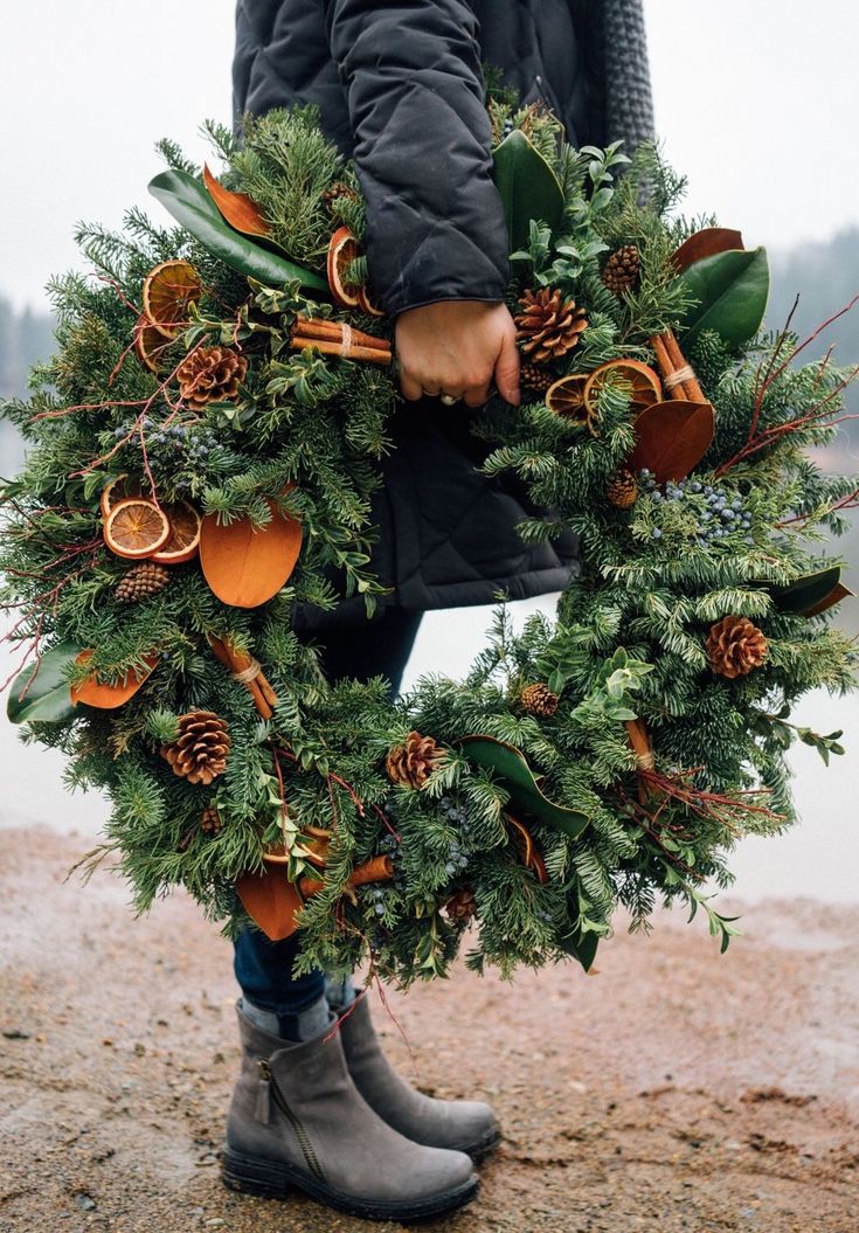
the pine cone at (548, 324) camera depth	4.6 feet
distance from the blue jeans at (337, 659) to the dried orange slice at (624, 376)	1.2 feet
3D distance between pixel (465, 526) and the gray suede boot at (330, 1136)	1.9 feet
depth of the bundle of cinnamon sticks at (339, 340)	4.5 feet
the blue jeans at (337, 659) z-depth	5.1 feet
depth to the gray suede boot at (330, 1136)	5.2 feet
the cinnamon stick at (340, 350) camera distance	4.5 feet
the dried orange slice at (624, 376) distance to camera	4.6 feet
